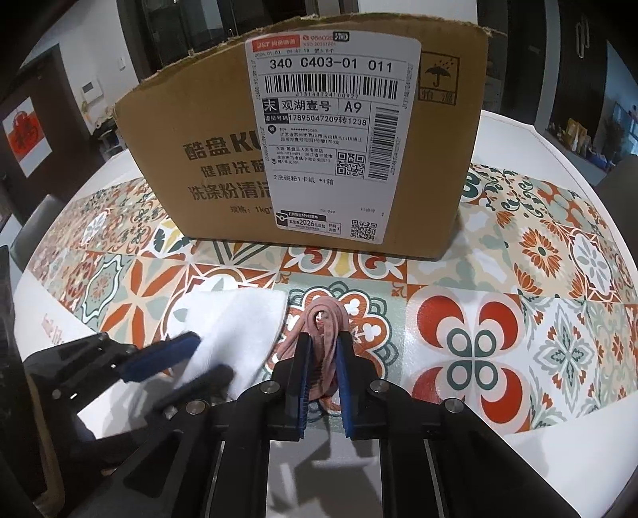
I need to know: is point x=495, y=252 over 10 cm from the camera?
Yes.
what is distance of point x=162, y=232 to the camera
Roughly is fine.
23 cm.
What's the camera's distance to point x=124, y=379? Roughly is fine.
9 cm.
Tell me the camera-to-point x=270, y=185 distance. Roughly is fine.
14 cm.
